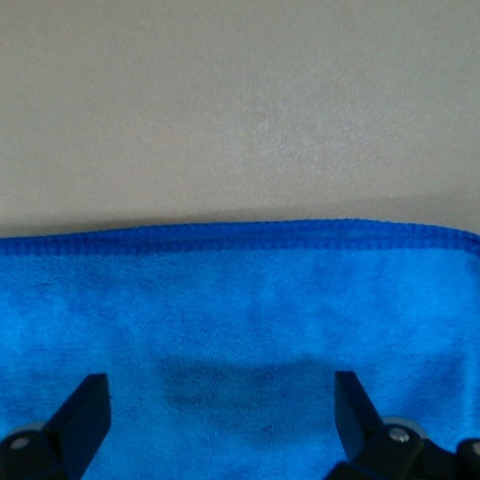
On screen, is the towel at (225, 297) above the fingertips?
Yes.
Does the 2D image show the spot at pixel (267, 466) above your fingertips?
No.
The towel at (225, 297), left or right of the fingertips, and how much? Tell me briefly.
Something like 0.2 cm right.
